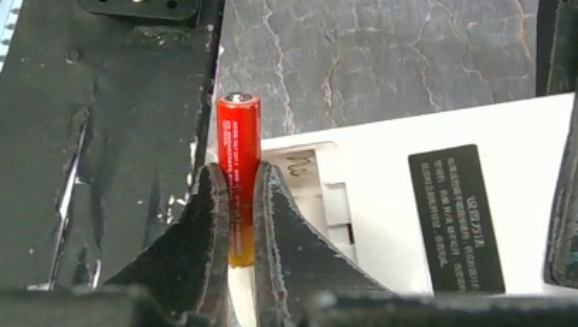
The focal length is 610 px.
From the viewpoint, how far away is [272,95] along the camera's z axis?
342 millimetres

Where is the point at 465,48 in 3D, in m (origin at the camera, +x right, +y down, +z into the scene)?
(0.104, -0.068, 0.364)

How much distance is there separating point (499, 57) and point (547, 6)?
7.56 inches

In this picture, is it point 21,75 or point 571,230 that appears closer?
point 571,230

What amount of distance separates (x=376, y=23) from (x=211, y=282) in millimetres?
307

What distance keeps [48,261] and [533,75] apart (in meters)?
0.284

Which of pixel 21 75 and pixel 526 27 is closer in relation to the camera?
pixel 21 75

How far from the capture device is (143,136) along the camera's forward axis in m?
0.323

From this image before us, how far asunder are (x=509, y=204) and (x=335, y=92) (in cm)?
20.1

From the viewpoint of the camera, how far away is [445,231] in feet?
0.507

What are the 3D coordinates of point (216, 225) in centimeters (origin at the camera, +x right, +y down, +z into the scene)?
(-1.2, 1.0, 10.4)

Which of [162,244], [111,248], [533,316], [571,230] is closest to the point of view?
[533,316]

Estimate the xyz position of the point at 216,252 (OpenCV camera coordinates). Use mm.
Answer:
(-11, 13, 92)

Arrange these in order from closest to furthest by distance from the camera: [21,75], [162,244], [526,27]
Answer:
[162,244]
[21,75]
[526,27]

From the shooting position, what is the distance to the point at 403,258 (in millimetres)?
156

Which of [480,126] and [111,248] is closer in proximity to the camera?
[480,126]

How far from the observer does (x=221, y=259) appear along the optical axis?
0.297ft

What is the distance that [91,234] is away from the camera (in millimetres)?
303

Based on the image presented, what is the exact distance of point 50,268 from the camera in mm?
293

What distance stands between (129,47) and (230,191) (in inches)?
9.35

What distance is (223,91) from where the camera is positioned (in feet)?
1.116

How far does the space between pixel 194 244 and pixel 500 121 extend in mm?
91

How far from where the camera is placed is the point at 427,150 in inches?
6.07
